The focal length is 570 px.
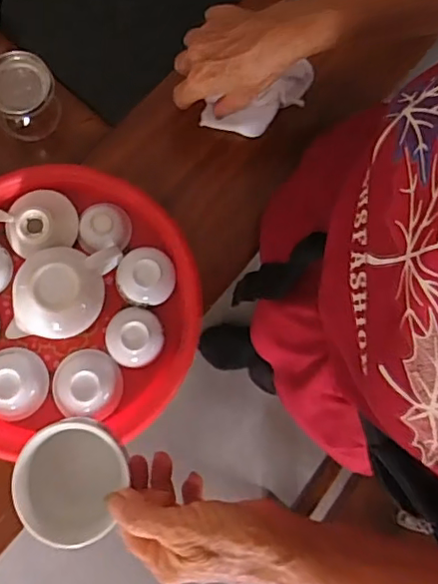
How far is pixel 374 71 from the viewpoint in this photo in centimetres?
57.9

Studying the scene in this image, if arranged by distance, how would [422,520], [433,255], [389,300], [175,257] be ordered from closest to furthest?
[433,255] → [389,300] → [422,520] → [175,257]

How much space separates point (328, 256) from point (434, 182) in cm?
12.6

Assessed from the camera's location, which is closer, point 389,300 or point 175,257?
point 389,300

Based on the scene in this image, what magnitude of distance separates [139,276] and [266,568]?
24.2 cm

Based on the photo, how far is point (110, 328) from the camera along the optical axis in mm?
517

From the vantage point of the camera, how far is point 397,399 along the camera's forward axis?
0.334 m

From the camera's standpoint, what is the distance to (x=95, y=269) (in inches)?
19.17

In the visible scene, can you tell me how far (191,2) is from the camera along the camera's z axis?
617 millimetres

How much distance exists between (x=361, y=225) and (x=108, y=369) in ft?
0.847

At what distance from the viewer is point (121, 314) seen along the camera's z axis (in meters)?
0.512

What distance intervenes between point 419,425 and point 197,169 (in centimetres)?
32.9

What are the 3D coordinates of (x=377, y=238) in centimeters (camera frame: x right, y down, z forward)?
(9.4, -3.4, 34.8)

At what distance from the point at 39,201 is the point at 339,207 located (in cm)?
26.8

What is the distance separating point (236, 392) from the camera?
132.7cm

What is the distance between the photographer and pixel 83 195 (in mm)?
525

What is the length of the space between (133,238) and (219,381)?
0.843 meters

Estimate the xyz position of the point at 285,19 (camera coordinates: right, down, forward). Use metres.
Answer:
(0.051, -0.206, 0.411)

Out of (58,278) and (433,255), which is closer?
(433,255)

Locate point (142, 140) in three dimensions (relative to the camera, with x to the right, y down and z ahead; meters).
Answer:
(-0.077, -0.154, 0.553)

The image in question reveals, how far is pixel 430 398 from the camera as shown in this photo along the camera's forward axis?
12.51 inches

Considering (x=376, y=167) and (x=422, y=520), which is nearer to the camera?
(x=376, y=167)

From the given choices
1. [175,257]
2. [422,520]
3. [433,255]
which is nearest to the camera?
[433,255]
